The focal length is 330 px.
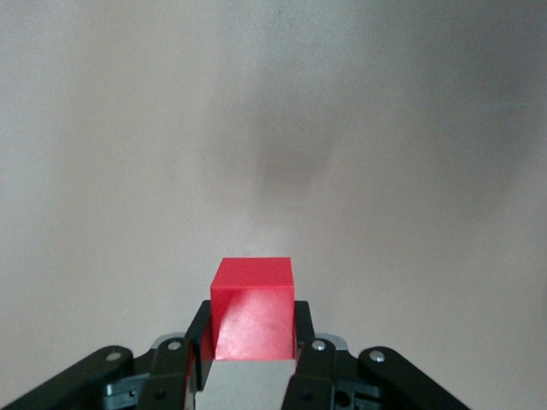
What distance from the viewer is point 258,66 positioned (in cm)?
25.0

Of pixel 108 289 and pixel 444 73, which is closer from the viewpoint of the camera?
pixel 444 73

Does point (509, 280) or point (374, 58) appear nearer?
point (374, 58)

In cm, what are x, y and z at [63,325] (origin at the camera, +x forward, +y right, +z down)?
(29.0, -18.8, 10.3)

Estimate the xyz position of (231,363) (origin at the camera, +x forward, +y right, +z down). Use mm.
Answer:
(290, -40, 136)

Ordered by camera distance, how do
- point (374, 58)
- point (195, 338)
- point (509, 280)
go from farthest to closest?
point (509, 280)
point (374, 58)
point (195, 338)

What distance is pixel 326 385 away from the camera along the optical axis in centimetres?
8.9

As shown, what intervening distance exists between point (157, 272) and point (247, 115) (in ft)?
0.49

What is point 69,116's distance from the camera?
26.1 centimetres

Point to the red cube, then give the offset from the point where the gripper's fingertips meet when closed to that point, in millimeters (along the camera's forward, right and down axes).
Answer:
(253,308), offset (-28, 1, -21)

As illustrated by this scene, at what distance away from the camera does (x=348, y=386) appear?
106 mm

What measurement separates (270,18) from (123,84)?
0.12 m

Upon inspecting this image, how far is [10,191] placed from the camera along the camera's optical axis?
0.27 m

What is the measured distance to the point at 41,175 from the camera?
269mm

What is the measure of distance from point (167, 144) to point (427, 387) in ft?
0.77

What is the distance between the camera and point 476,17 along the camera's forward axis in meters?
0.24

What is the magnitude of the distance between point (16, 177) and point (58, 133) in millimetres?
53

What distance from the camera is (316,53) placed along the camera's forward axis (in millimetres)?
247
